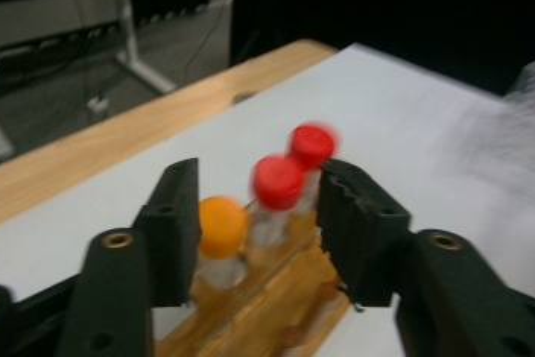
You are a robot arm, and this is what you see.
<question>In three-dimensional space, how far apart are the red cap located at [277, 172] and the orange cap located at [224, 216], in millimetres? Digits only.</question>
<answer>27</answer>
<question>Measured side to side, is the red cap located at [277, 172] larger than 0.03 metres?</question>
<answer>no</answer>
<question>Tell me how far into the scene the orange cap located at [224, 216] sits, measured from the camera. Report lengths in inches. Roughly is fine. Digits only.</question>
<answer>5</answer>
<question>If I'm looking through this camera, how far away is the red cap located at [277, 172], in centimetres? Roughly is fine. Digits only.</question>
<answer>13</answer>
